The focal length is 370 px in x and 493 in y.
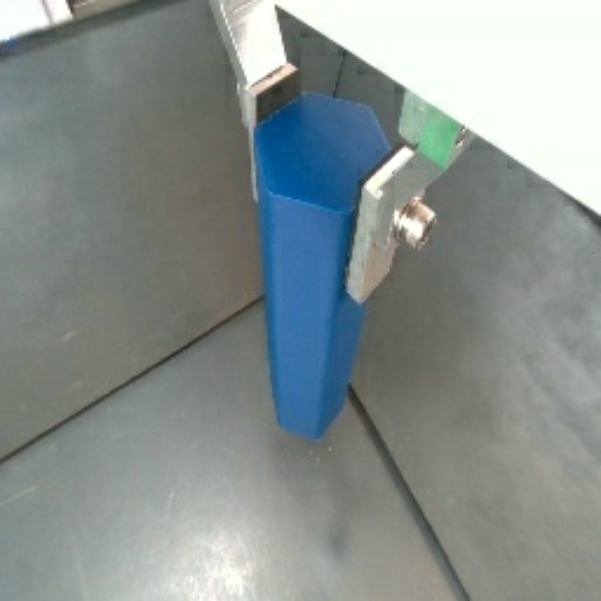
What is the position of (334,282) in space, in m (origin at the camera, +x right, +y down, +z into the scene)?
(0.015, -0.006, 0.136)

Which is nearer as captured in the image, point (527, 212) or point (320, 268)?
point (320, 268)

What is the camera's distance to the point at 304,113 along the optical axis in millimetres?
142

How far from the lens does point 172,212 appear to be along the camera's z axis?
32.4cm

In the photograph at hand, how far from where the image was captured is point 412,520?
310 millimetres

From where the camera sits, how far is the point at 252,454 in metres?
0.32

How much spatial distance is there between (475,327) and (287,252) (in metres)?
0.21

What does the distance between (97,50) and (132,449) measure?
0.24 metres

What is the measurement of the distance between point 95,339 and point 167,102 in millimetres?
164

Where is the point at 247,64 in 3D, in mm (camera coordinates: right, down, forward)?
(-16, -63, 129)

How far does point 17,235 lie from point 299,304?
255mm

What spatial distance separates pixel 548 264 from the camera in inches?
10.30

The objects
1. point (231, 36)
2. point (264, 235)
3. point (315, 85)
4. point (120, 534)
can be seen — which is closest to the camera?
point (231, 36)

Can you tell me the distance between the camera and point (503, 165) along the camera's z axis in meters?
0.28

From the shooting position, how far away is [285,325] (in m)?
0.16

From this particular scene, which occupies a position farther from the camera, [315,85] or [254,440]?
[315,85]

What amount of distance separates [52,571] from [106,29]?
0.32m

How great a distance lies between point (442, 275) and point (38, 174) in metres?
0.32

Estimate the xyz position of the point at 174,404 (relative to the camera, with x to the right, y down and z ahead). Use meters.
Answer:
(-0.109, 0.070, 0.337)

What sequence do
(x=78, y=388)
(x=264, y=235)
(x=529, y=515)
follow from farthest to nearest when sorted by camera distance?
1. (x=78, y=388)
2. (x=529, y=515)
3. (x=264, y=235)

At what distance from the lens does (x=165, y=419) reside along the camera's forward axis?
0.33 m

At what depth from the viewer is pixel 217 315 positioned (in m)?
0.36

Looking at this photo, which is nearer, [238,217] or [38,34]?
[38,34]
